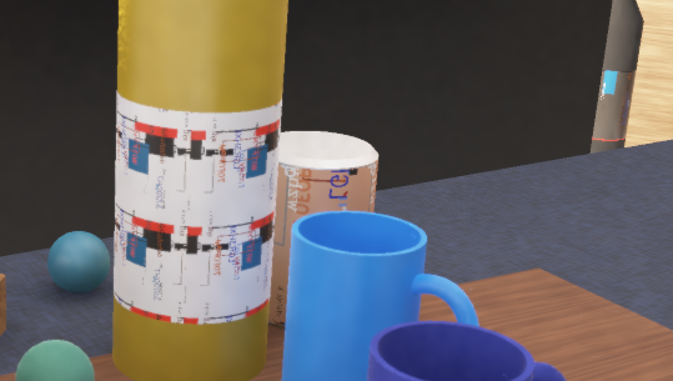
[request] I need the actual distance from the mug located at (350, 311) to the ball located at (54, 379), not the on-screen one. Answer in centimeters.
[reply] ~15.0 centimeters.
[request] Which one's further back, the point at (642, 212) or the mug located at (350, 311)?
[reply] The point at (642, 212).
[request] Is the gap between the camera and the ball located at (54, 379) smaller than 30 centimeters?
[reply] No.
